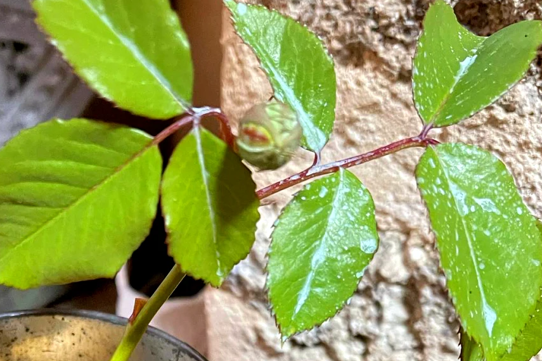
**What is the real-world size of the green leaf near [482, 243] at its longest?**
5.5 cm.

